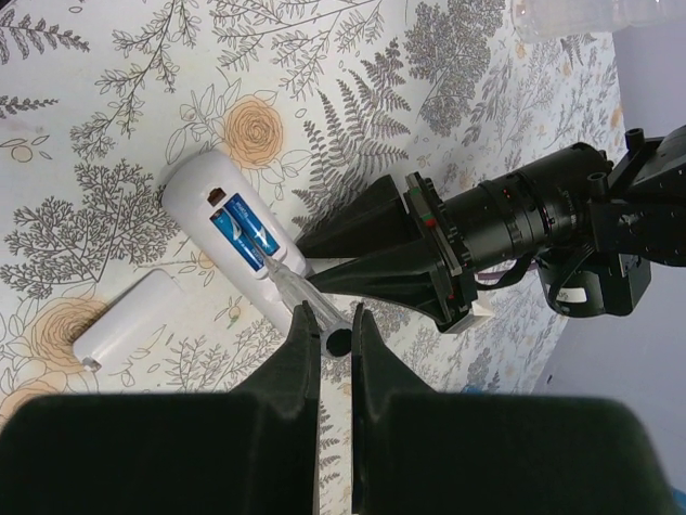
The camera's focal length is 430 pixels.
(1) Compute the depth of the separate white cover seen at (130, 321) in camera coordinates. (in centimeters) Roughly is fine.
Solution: 23 cm
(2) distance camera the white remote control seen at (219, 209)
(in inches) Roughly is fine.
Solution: 9 in
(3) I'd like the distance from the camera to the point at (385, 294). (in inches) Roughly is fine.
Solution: 11 in
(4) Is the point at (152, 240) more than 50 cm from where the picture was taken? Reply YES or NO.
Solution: NO
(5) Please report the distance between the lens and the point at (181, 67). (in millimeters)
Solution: 221 mm
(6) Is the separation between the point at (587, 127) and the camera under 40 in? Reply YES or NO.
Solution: YES
